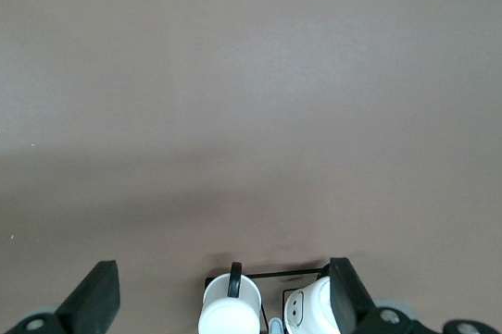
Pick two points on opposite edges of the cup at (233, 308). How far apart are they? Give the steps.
Actual span ≈ 7.8 cm
Edges: (202, 307), (259, 309)
Span in the image = √((259 − 202)² + (309 − 307)²) = 57 px
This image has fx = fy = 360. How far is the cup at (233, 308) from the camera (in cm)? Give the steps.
Distance from the camera = focal length × actual span / span in the image = 360 × 7.8 / 57 = 49.3 cm
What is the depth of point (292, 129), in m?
0.613
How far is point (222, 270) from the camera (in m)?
0.636
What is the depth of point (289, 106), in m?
0.609
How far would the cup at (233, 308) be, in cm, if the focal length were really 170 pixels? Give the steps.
Distance from the camera = focal length × actual span / span in the image = 170 × 7.8 / 57 = 23.3 cm
